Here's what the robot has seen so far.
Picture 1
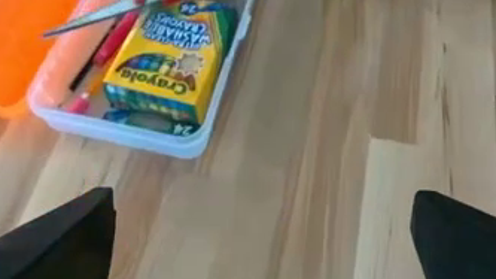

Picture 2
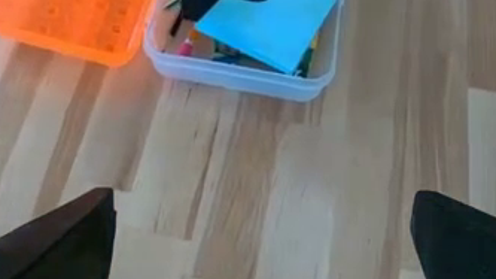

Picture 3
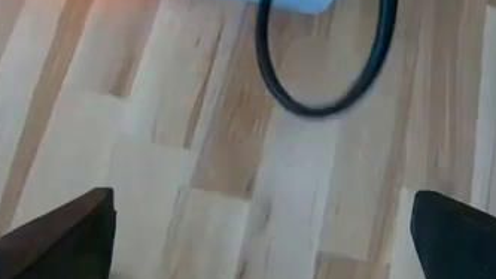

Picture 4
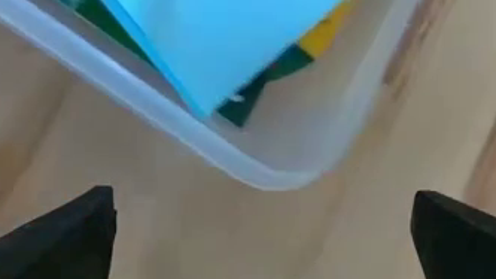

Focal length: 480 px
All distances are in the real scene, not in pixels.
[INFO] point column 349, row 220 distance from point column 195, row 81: 0.080 metres.
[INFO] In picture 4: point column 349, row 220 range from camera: 0.154 metres.
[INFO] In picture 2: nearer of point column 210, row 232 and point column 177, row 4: Point column 210, row 232.
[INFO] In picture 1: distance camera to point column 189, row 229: 0.324 metres.
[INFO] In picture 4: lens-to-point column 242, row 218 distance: 0.139 metres.
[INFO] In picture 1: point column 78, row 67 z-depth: 0.381 metres.
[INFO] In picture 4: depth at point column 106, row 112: 0.126 metres.
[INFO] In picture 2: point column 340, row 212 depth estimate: 0.326 metres.
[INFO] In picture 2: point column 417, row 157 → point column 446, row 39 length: 0.110 metres.
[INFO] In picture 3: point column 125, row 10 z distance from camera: 0.329 metres.
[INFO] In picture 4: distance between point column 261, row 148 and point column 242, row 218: 0.021 metres.
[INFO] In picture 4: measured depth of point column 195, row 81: 0.097 metres.
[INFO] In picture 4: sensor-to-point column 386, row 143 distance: 0.162 metres.
